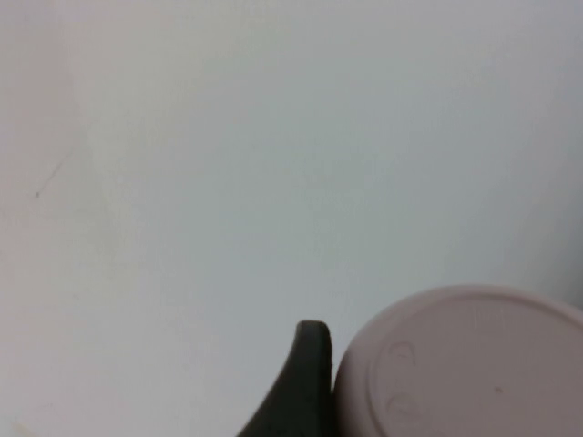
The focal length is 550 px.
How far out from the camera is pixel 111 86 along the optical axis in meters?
0.478

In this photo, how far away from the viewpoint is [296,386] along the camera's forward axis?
94 mm
